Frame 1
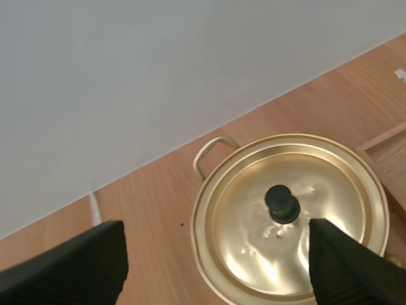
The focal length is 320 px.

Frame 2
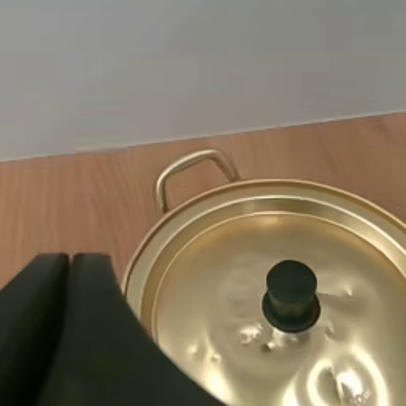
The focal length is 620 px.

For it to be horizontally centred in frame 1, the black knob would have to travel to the left.
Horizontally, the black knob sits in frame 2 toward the right.
